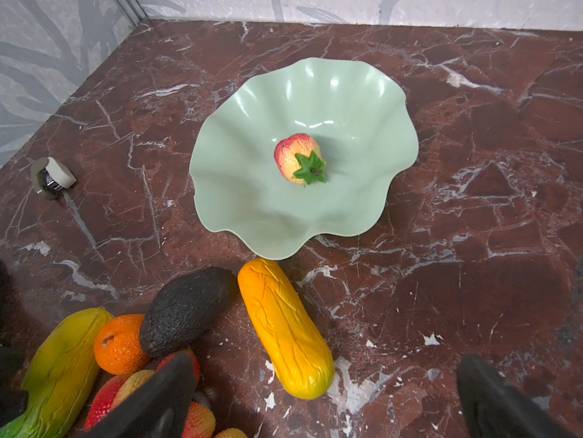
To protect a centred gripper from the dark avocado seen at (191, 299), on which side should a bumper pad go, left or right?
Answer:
left
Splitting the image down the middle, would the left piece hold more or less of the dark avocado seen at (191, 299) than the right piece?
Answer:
more
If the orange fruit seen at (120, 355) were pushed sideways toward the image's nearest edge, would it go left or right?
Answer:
left
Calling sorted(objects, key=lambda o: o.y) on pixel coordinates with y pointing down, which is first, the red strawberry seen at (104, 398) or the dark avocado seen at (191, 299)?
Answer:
the dark avocado
